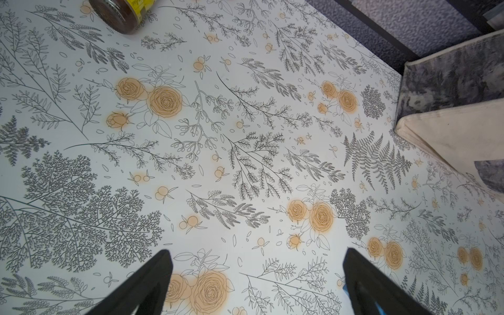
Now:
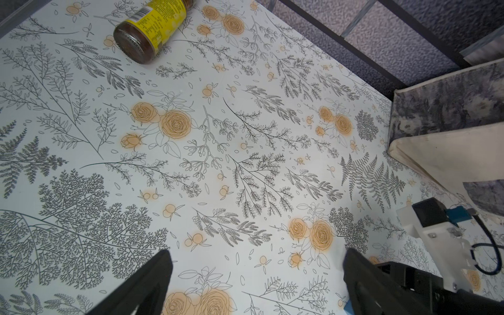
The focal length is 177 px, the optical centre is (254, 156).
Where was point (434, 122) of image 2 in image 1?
[447, 96]
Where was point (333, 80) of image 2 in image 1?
[338, 52]
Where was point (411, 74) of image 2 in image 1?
[425, 43]
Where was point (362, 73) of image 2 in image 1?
[370, 44]
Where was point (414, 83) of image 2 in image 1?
[428, 53]
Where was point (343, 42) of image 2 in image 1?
[350, 7]
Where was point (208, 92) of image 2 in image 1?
[200, 65]
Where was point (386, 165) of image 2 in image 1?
[392, 144]
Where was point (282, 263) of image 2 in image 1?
[281, 245]
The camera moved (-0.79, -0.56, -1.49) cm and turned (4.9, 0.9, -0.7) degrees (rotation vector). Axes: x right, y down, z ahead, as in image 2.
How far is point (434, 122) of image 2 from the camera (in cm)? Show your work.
In image 1: (447, 96)
Lens distortion: small
With the camera's turn undone = (447, 96) rotated by (-4.9, -0.9, 0.7) degrees = (437, 115)
Parallax in y = 115 - 122 = -7 px, too small to triangulate
Estimated depth ≈ 33.4 cm
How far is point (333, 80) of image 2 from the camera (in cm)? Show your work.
In image 1: (338, 52)
Lens distortion: small, but non-square pixels can throw off triangulation
Estimated depth ≈ 35.6 cm
